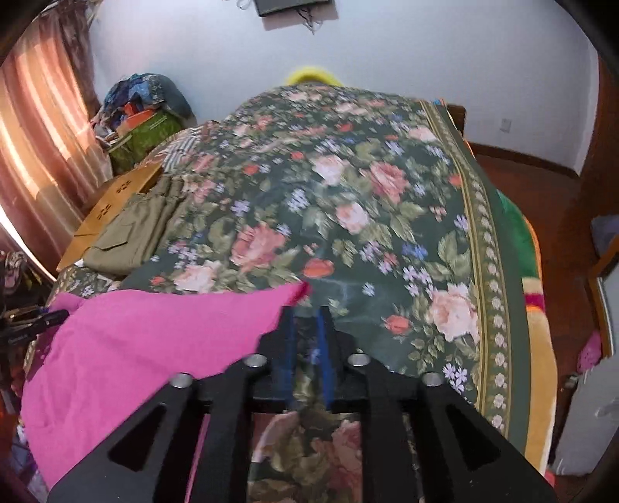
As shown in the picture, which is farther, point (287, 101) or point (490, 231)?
point (287, 101)

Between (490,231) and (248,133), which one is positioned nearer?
(490,231)

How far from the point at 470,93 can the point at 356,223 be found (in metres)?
1.43

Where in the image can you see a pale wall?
[387,50]

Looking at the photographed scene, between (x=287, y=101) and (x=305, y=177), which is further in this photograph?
(x=287, y=101)

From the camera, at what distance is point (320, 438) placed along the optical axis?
12.1 cm

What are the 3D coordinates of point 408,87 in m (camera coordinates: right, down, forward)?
(0.582, -0.942, 1.006)

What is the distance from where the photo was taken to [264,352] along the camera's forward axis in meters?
0.09

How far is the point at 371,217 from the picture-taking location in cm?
24.5

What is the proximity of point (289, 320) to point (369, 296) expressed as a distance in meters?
0.10

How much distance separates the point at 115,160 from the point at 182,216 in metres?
1.61

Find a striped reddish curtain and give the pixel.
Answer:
(35,155)

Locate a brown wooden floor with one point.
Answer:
(549, 186)

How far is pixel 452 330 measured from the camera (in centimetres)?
17.0

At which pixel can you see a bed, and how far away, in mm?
(348, 201), 255 mm

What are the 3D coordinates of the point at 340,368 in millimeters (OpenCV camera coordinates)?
(13, 40, 78)

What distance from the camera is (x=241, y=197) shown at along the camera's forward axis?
285mm

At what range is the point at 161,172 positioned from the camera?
72.6 centimetres

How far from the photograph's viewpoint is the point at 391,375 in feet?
0.23

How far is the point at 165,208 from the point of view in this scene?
13.52 inches

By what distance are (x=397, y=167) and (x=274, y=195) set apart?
15.2 centimetres
